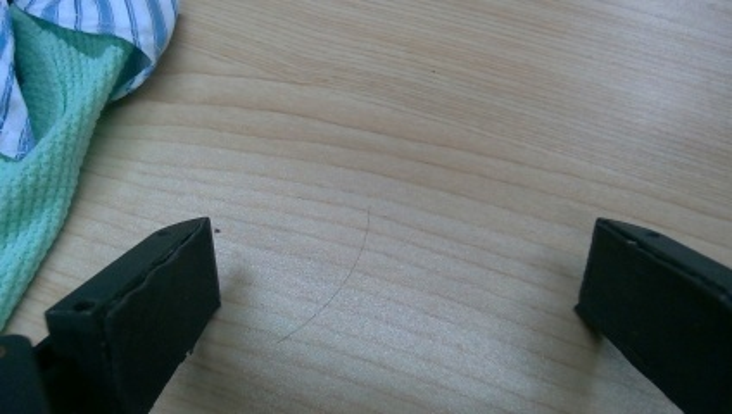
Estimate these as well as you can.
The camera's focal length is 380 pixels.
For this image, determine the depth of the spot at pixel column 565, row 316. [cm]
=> around 9.3cm
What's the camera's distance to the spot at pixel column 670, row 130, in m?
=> around 0.119m
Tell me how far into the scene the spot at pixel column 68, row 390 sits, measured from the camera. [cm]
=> around 5.3cm
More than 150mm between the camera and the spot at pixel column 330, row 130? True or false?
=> false
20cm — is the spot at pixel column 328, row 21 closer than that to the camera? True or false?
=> true
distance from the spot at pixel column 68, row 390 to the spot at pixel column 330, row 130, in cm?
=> around 8.8cm
